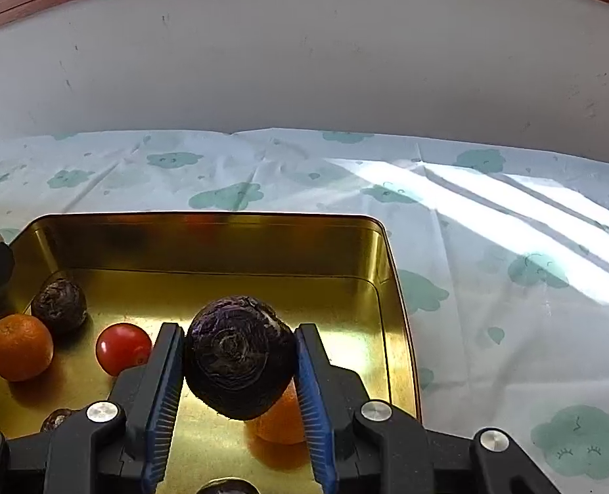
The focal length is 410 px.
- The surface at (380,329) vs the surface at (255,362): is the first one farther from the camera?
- Yep.
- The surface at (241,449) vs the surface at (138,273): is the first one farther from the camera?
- Nope.
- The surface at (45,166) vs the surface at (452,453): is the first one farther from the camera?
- Yep.
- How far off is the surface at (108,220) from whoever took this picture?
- 24.2 cm.
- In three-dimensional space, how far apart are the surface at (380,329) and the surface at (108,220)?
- 18.4 cm.
